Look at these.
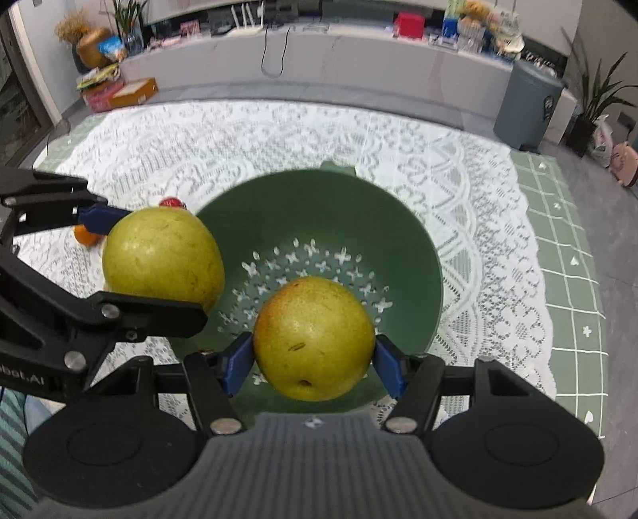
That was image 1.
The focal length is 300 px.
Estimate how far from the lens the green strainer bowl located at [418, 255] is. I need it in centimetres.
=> 21.1
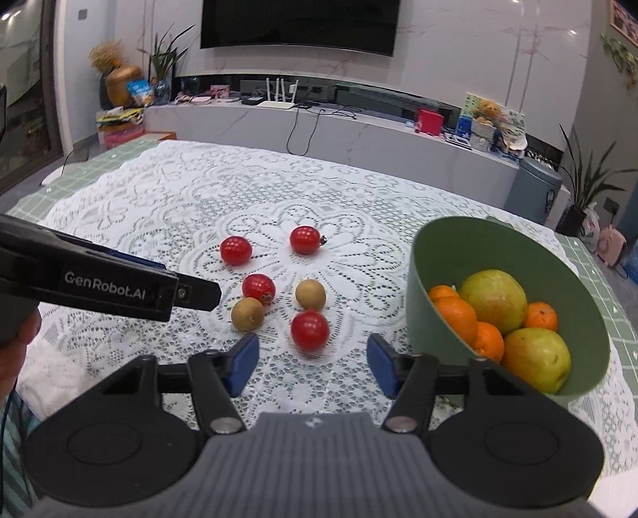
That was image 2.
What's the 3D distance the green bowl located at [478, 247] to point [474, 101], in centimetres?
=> 157.6
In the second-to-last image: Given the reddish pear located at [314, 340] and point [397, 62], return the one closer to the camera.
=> reddish pear located at [314, 340]
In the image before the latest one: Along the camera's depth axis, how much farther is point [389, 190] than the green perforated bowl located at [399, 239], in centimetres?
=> 11.3
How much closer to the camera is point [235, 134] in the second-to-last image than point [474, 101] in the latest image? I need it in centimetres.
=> 89.0
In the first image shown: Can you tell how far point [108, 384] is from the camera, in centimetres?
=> 7.0
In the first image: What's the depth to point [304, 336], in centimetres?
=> 11.5
